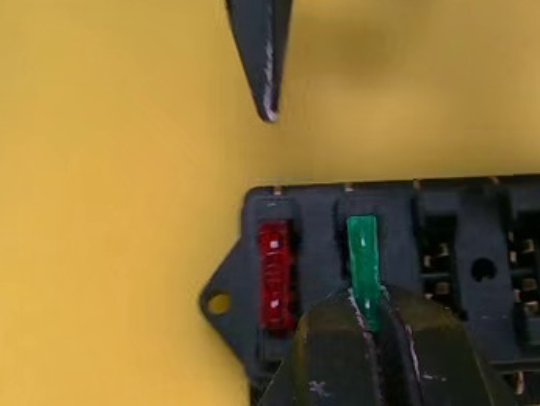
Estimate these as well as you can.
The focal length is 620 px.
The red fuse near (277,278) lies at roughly 11.7 cm from the camera.
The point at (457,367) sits 6.9 cm from the camera.
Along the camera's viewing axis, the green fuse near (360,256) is 11.3 cm out.
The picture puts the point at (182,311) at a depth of 14.0 cm.
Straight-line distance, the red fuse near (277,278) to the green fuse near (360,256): 1.6 cm.
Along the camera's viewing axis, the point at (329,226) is 12.2 cm out.
